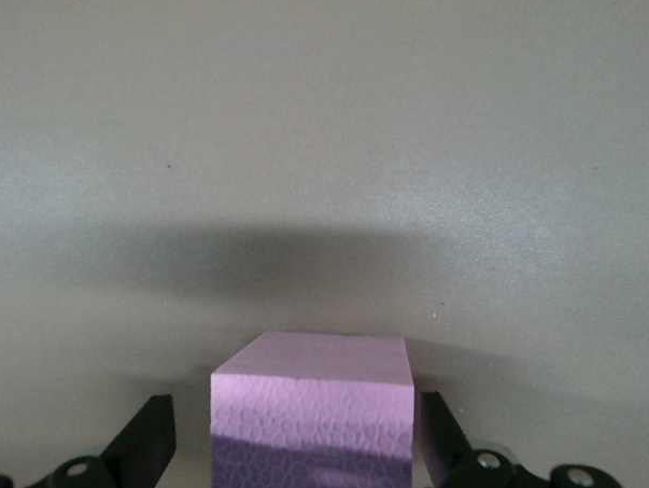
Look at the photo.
Which is the closer of the two, the pink block at pixel (313, 412) or the surface at (323, 72)? Format: JSON
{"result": "pink block at pixel (313, 412)"}

I'm trying to figure out if the surface at (494, 248) or the surface at (362, 406) is closer to the camera. Which? Format: JSON
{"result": "surface at (362, 406)"}

How far away does the surface at (370, 186) sit from the point where this was shot (millimetres)? Format: JSON
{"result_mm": 178}

Along the viewing direction, how far away is the surface at (504, 89) (millimetres)? Format: JSON
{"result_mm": 171}

depth of the surface at (132, 376)
Measure in millimetres. Format: JSON
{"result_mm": 191}

